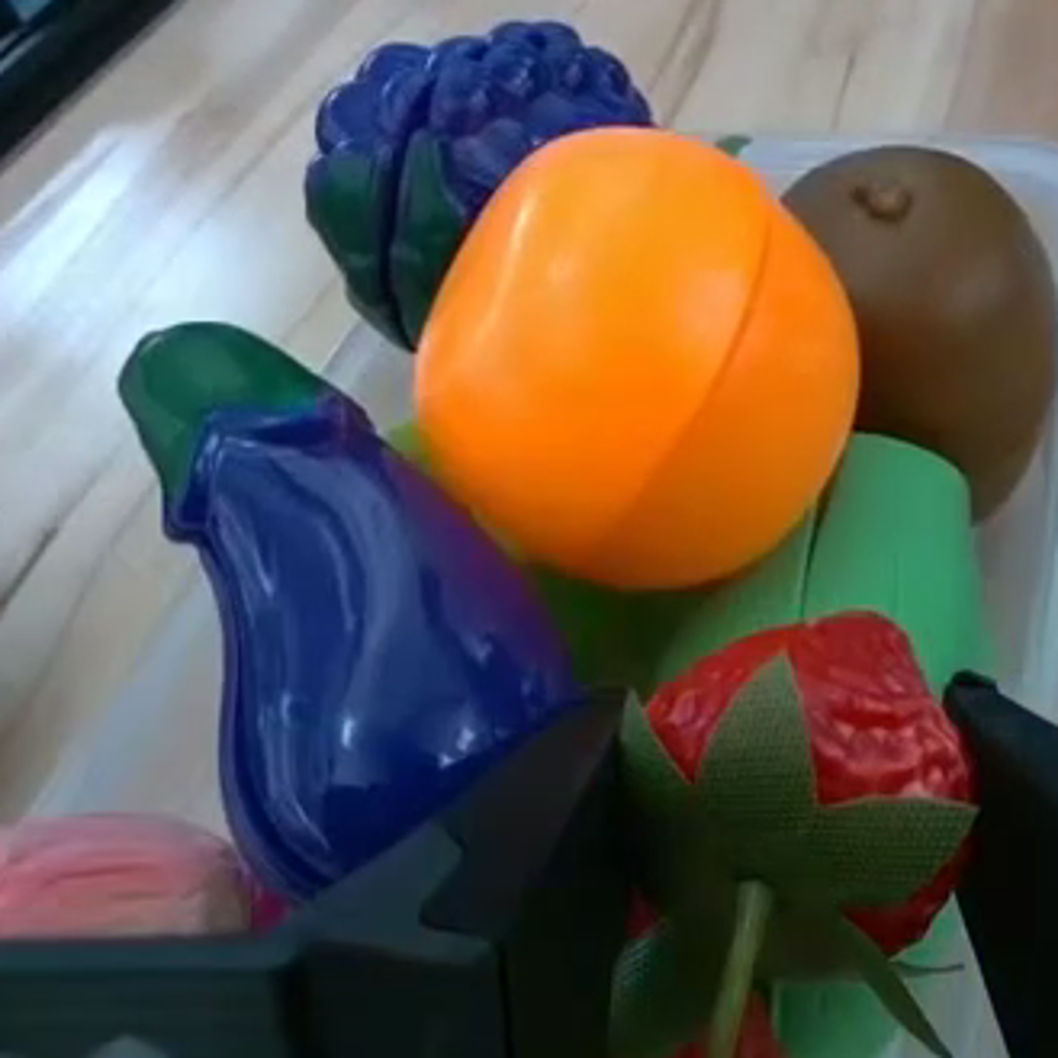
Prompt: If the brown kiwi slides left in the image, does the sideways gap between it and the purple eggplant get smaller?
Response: yes

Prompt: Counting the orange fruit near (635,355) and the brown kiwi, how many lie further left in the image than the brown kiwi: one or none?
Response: one

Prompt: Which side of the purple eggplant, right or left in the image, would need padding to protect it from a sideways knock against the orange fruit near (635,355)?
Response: right

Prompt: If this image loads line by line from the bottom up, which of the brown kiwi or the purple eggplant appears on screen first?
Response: the purple eggplant

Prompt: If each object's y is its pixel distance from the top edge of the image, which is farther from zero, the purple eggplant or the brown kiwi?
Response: the purple eggplant

